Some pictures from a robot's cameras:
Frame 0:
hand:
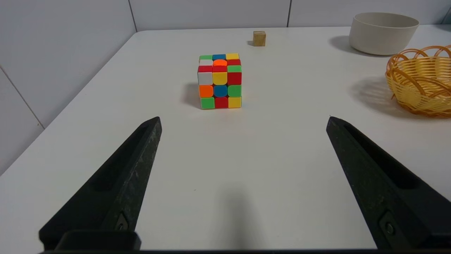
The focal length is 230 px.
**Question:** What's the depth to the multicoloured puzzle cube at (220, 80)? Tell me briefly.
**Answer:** Close to 286 mm.

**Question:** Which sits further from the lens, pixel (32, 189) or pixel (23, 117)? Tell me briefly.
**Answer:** That's pixel (23, 117).

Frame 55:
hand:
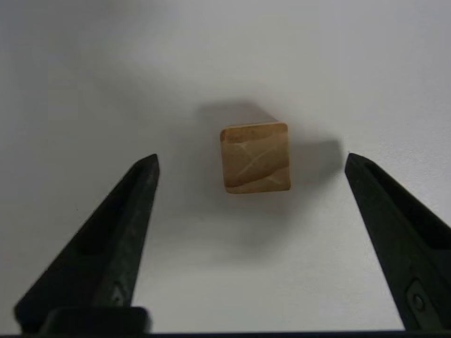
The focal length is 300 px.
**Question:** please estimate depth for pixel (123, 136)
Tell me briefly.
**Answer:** Estimated at 142 mm.

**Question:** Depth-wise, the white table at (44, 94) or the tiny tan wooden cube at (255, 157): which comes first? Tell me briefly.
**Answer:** The tiny tan wooden cube, by the look of it.

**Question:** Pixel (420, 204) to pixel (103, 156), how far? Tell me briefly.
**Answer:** Approximately 130 mm.

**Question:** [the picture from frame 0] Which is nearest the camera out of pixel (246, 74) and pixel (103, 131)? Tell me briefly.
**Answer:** Closer: pixel (103, 131)

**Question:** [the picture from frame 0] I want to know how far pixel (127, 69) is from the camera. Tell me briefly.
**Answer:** I'd estimate 423 mm.

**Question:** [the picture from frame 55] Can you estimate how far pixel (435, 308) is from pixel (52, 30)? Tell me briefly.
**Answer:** About 172 mm, straight-line.

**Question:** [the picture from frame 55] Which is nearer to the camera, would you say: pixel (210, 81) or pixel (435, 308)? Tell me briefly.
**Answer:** Pixel (435, 308) is in front.

